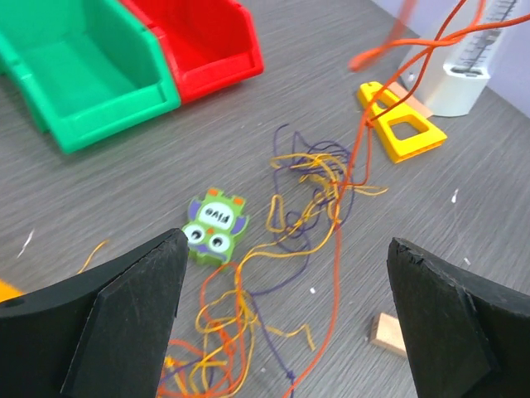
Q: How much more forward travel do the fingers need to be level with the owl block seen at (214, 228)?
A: Approximately 10cm.
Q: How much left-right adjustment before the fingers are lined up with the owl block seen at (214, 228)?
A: 7cm left.
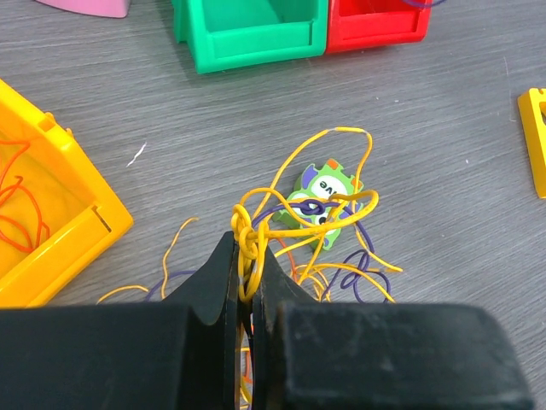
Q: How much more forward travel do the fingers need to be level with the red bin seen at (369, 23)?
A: Approximately 26cm.
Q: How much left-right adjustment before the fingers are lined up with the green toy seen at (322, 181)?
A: 6cm right.
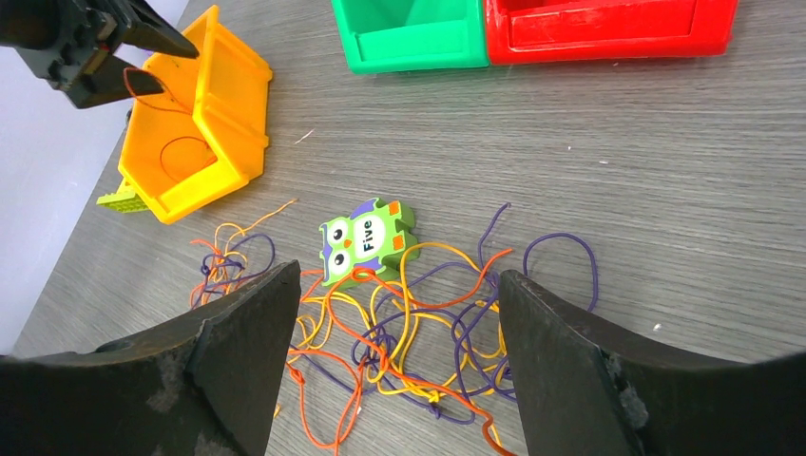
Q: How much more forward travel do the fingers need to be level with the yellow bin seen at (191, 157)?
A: Approximately 26cm.
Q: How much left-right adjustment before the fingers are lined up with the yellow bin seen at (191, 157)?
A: 23cm left.
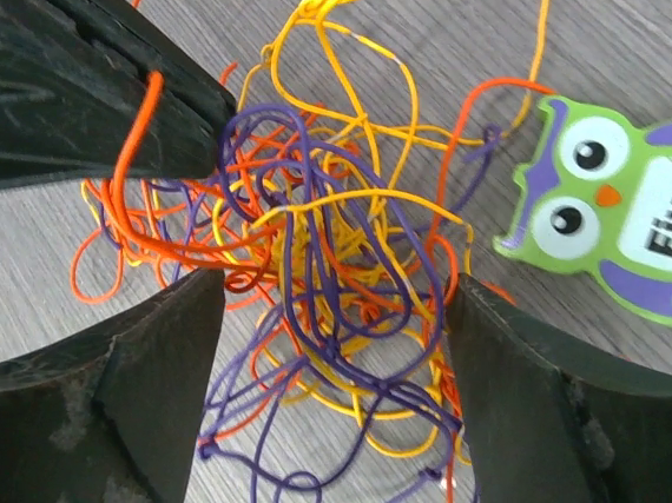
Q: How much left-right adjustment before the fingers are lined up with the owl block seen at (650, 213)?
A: 8cm right.
